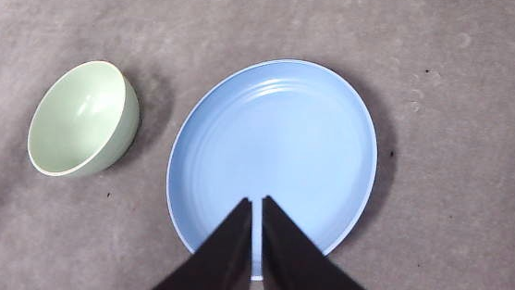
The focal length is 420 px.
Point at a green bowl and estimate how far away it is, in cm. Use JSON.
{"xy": [84, 125], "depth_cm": 52.0}
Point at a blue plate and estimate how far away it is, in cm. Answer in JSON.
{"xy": [281, 131], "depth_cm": 39.5}
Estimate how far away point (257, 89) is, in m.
0.415
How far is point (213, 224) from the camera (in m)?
0.374
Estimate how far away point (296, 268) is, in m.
0.082
